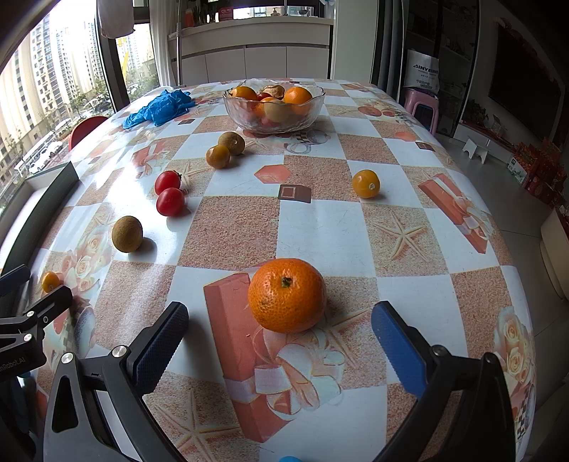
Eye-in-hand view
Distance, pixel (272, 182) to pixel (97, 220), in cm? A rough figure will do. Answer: 18 cm
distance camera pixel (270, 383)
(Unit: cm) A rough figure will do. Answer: 9 cm
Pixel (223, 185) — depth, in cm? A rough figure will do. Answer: 18 cm
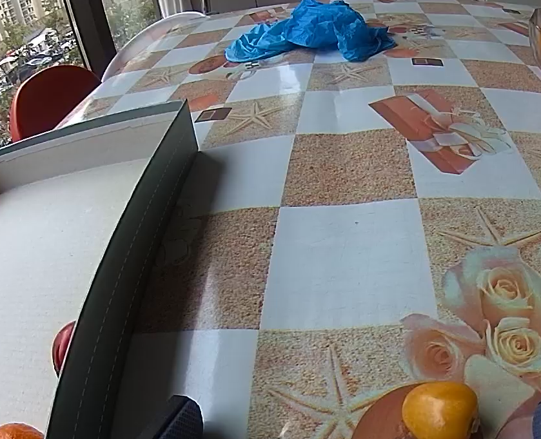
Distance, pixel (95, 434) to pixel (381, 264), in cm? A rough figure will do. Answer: 12 cm
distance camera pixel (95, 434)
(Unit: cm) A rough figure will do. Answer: 11 cm
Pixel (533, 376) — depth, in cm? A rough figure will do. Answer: 10 cm
